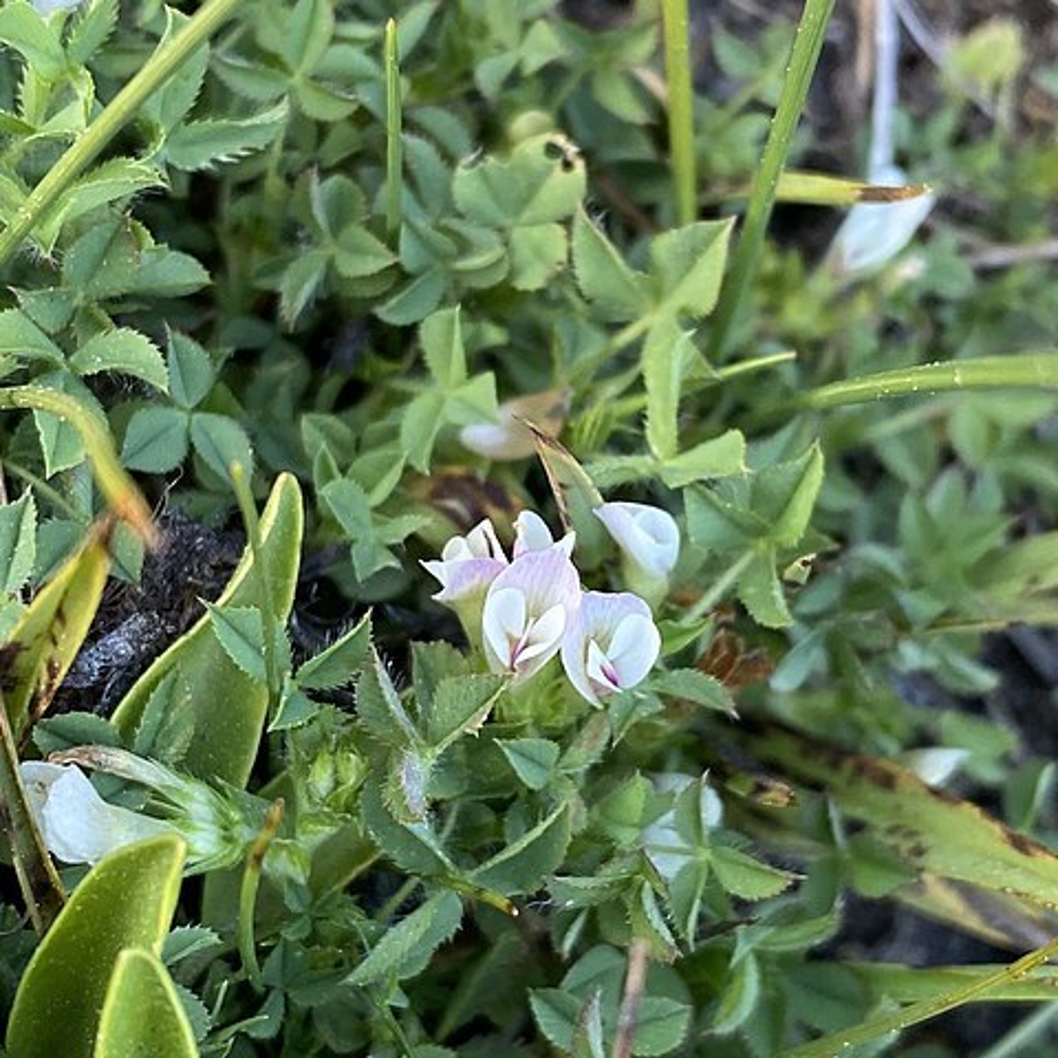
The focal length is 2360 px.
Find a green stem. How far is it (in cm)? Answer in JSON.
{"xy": [263, 583], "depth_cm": 19.3}
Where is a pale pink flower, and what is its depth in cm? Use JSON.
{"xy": [530, 611], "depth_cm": 20.0}
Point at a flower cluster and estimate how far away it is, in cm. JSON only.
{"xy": [556, 598], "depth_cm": 19.9}
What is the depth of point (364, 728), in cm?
20.0
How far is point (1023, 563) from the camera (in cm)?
25.0
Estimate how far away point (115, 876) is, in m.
0.18
